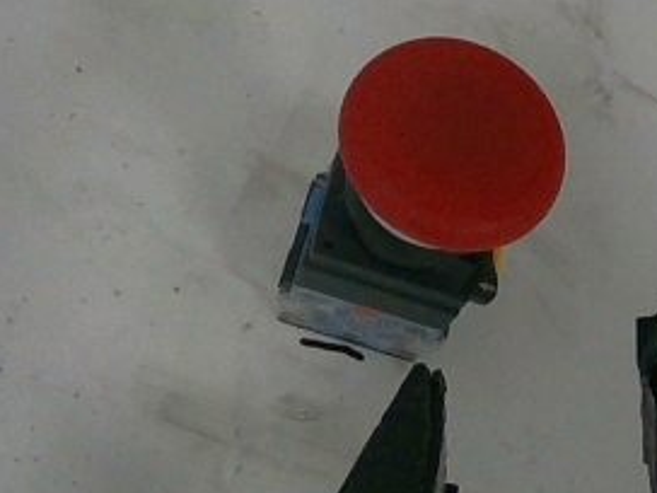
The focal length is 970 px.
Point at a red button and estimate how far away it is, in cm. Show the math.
Pixel: (450, 129)
Opposite edges: (369, 62), (533, 226)
Apparent size = √((533 - 369)² + (226 - 62)²) = 232 px
Physical size ≈ 3.7 cm
Depth = focal length · physical size / apparent size = 970 · 3.7 / 232 = 15.5 cm
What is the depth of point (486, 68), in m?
0.161
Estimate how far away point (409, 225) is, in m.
0.148
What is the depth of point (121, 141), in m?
0.218
